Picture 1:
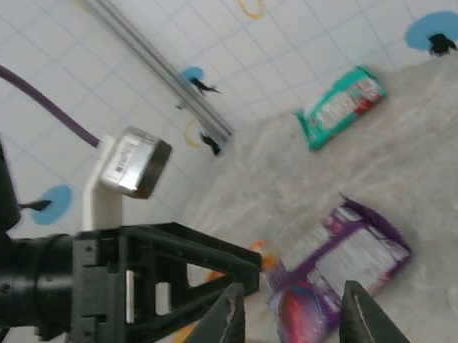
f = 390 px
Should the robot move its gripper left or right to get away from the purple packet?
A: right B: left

B: left

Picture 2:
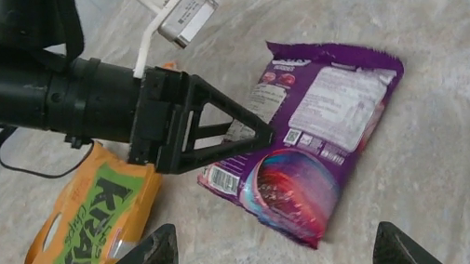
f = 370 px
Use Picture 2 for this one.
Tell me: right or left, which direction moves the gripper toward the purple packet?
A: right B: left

A: right

